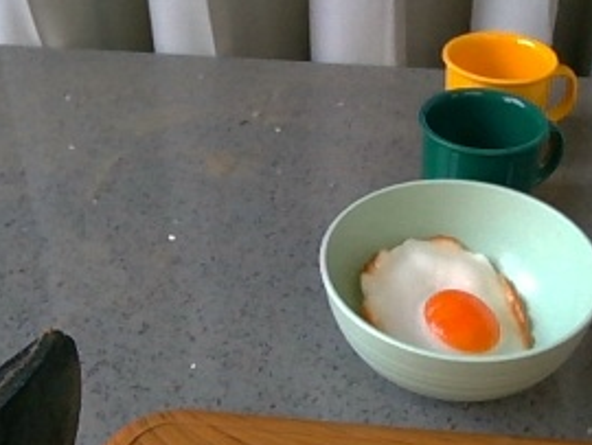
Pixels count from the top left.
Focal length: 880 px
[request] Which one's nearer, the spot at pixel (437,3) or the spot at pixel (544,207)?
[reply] spot at pixel (544,207)
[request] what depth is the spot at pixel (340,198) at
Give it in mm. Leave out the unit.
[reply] 542
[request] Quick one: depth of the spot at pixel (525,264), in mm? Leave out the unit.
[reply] 444
